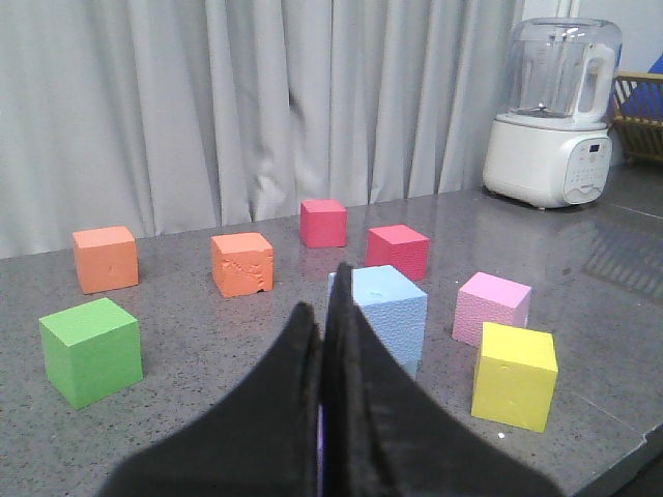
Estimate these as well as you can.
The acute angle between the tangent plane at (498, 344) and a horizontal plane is 2°.
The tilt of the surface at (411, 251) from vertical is 0°.
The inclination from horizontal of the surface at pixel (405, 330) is 89°.
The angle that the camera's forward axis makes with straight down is 68°.
